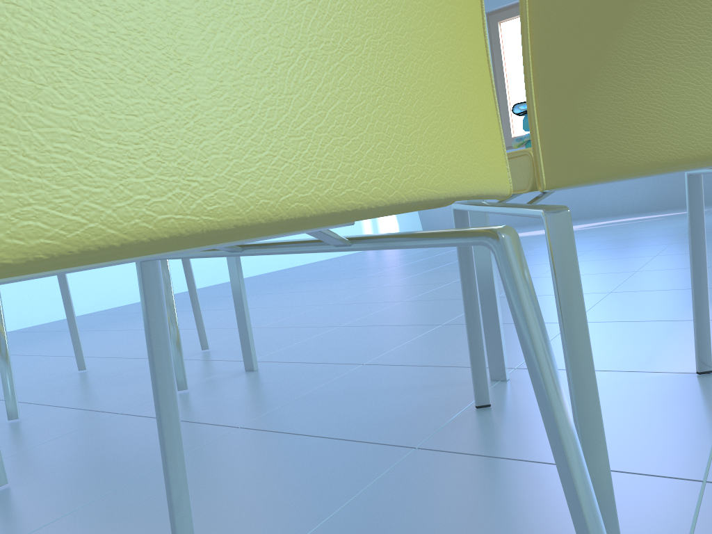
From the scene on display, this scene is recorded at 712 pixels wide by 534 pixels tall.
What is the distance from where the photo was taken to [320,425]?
3.33 feet

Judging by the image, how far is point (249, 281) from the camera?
4.06 m

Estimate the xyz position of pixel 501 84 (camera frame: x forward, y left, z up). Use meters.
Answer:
(5.67, -1.34, 1.68)

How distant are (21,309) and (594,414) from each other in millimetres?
3304

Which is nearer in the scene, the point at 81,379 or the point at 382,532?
the point at 382,532

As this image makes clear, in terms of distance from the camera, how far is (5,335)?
1325mm

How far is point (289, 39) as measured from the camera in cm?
19

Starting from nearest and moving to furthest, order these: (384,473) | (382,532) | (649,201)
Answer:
1. (382,532)
2. (384,473)
3. (649,201)

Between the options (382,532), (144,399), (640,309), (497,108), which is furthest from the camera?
(640,309)

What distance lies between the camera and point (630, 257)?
249cm

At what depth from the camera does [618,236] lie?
3.41m

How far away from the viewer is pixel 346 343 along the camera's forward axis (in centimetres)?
163

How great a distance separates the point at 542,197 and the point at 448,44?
406 millimetres

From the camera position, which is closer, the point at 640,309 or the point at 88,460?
the point at 88,460

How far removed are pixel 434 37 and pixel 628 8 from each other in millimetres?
336

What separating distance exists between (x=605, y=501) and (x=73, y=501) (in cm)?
69

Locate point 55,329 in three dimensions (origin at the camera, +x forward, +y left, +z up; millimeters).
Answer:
(2953, 1440, -298)

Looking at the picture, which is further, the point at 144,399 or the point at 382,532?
the point at 144,399

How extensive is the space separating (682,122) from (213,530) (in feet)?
2.10

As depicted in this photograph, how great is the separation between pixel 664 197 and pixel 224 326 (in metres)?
4.13

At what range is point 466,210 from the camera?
2.76ft

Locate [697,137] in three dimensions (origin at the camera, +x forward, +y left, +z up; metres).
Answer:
(0.53, -0.29, 0.11)

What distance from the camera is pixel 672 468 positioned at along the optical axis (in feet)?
2.28
